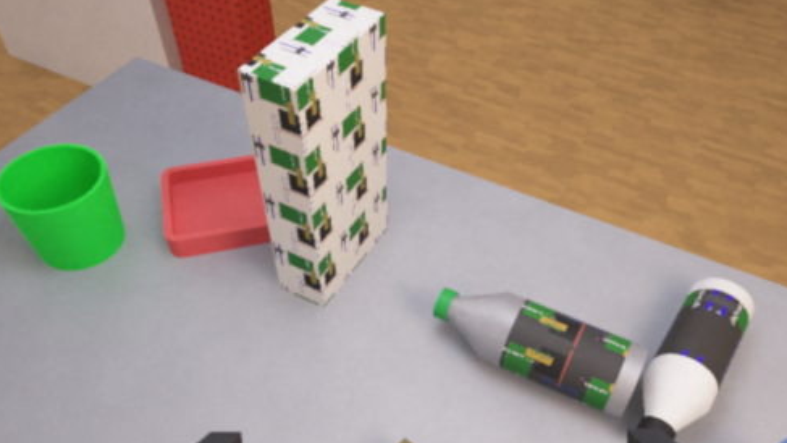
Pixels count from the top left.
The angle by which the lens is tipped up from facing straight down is 45°.
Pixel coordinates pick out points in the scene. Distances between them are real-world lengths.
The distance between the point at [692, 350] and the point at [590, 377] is 3.7 inches.
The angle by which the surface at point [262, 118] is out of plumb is 0°.
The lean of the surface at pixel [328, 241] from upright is 0°.
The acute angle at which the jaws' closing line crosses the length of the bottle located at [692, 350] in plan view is 56°.
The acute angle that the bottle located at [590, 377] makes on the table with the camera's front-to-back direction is 61°.
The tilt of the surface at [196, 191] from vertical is 90°.
